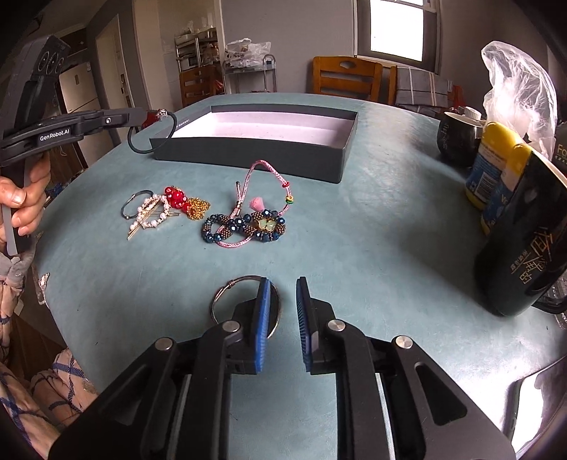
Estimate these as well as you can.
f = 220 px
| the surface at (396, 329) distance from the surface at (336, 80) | 136.1 cm. |
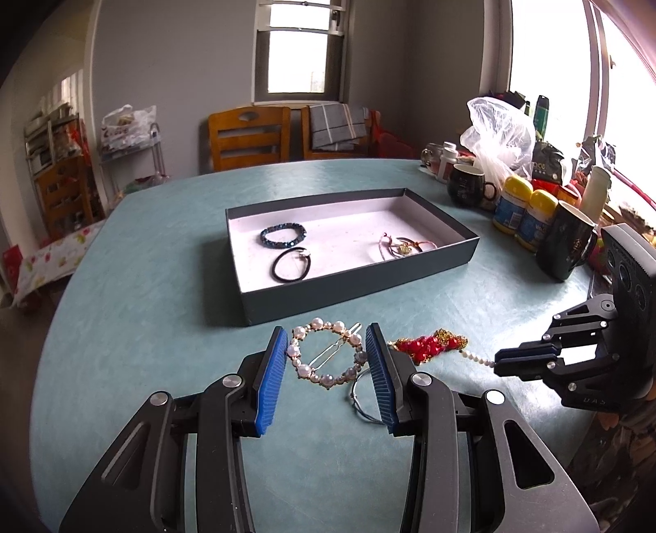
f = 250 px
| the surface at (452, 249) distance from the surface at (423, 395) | 23.9 cm. |
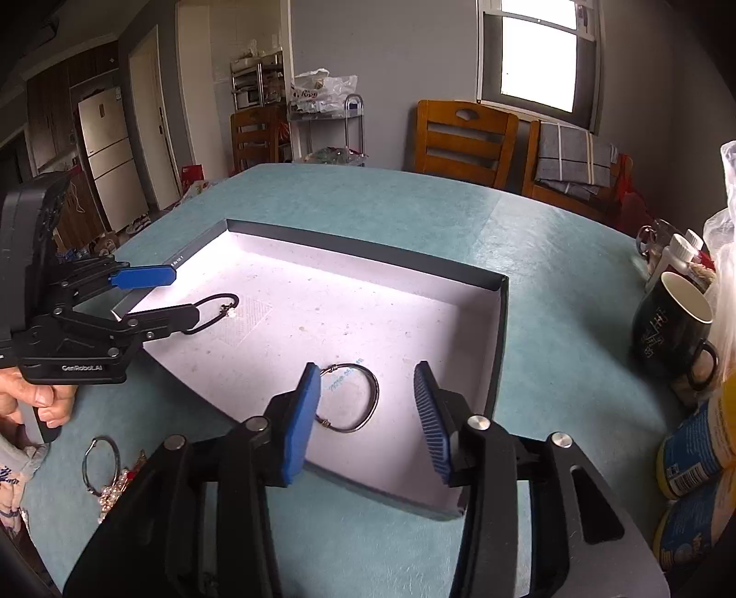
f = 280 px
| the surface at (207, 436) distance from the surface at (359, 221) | 29.5 cm. |
